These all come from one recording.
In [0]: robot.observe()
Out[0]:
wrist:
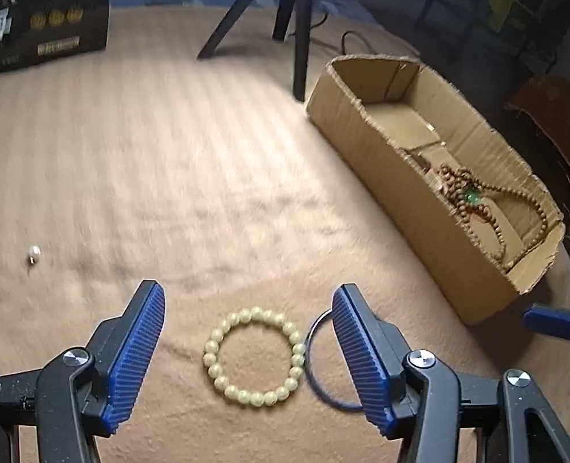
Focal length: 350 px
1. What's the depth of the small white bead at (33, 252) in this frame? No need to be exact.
Around 7 inches.
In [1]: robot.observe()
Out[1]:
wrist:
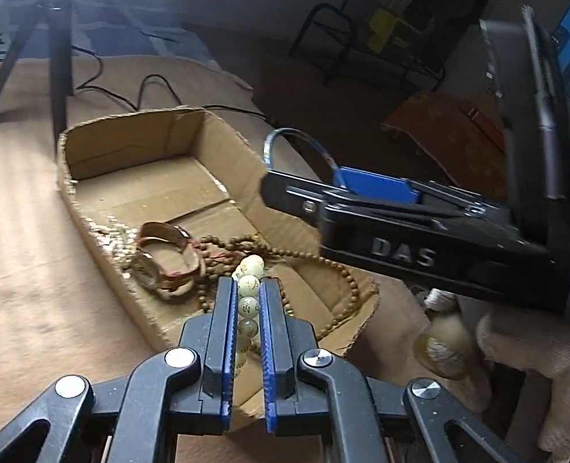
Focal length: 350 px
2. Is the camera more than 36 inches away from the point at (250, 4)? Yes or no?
Yes.
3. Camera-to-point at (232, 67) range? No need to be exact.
Around 54 inches.
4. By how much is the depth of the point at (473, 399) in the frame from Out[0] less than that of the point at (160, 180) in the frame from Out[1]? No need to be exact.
10 inches.
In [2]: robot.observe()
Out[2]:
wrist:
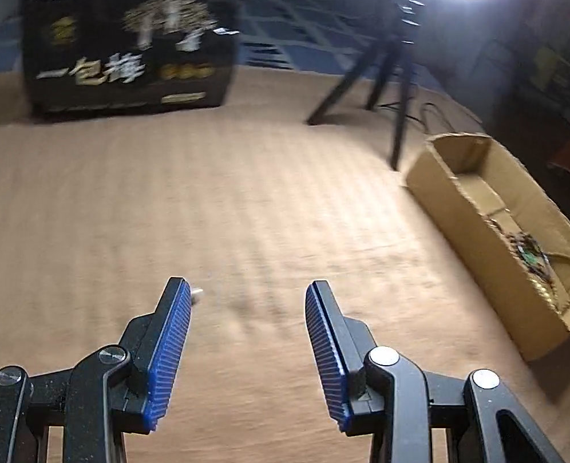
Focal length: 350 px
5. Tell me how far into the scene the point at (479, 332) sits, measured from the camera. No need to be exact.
Around 11 inches.
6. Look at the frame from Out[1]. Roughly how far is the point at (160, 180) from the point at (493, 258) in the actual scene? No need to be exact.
Around 12 inches.
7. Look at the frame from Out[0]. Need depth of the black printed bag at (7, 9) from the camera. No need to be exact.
Around 8 inches.
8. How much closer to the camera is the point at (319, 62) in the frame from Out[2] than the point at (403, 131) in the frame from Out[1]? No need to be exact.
38 inches.
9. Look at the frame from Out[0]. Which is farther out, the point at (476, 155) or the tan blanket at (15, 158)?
The point at (476, 155).
